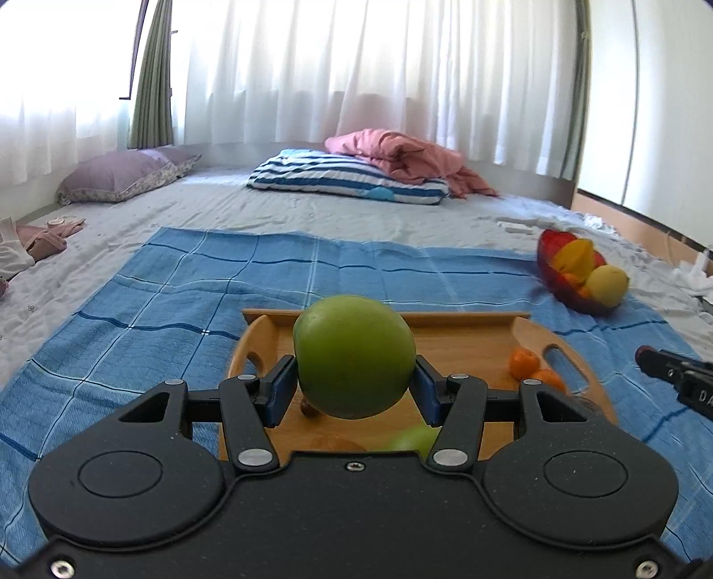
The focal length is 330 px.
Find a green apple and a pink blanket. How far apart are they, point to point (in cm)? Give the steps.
Green apple: at (355, 348), depth ≈ 12.2 cm
Pink blanket: at (409, 159), depth ≈ 108.6 cm
Gap across the image ≈ 48.1 cm
Depth gap = 108.6 - 12.2 = 96.4 cm
Straight-line distance = √(gap across the image² + depth gap²) = √(48.1² + 96.4²) = 107.7 cm
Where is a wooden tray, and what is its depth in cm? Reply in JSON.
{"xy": [471, 342], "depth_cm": 37.8}
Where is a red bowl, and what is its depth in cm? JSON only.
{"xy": [553, 240], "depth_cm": 58.3}
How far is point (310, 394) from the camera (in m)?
0.129
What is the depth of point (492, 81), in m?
1.420
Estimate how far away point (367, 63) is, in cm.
136.4
